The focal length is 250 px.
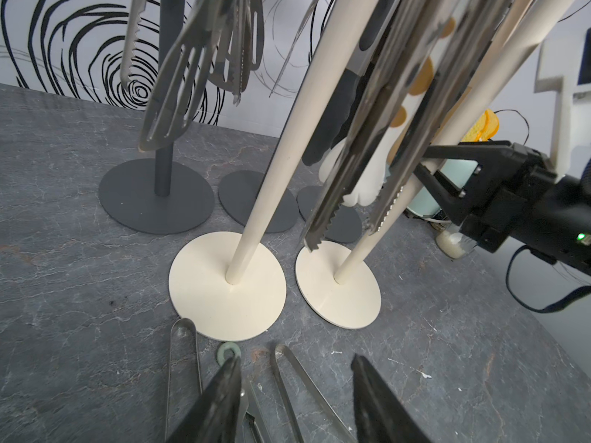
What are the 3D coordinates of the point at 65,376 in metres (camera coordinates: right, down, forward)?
(-0.181, 0.114, 0.192)

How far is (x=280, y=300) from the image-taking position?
31.0 centimetres

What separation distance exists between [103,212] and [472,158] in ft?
1.270

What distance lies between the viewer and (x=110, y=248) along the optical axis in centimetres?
27.0

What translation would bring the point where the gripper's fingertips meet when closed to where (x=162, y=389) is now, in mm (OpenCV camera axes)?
(-114, 83, 116)

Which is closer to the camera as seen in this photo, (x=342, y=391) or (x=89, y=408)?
(x=89, y=408)

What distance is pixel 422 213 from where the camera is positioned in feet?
1.920

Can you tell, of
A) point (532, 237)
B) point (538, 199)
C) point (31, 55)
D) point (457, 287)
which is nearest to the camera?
point (538, 199)

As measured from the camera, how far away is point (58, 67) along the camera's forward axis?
0.396 metres

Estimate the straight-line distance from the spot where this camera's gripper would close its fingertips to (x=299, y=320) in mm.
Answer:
222

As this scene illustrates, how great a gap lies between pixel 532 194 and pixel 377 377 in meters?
0.182

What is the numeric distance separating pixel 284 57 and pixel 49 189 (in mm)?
455

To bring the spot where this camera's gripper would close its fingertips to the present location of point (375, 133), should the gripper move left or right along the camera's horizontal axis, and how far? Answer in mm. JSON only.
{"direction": "right", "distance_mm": 38}

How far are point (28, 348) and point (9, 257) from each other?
0.291 ft

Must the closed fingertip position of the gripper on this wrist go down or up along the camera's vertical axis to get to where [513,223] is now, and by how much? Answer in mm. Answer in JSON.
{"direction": "up", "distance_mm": 50}

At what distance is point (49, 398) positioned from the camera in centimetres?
18.1

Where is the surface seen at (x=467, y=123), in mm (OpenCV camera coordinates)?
(146, -78, 212)

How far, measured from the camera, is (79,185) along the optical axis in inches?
11.98

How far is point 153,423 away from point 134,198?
9.29 inches

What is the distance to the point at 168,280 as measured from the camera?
272 millimetres

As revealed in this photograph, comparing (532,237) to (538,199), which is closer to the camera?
(538,199)

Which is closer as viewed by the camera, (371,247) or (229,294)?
(229,294)

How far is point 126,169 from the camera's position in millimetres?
344

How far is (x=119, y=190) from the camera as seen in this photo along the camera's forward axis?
31.7 cm

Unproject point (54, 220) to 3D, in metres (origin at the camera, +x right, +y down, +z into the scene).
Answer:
(-0.259, 0.000, 0.264)

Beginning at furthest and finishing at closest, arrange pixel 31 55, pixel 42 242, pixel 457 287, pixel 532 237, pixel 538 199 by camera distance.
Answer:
pixel 457 287, pixel 31 55, pixel 42 242, pixel 532 237, pixel 538 199

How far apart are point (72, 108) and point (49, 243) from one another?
0.821 ft
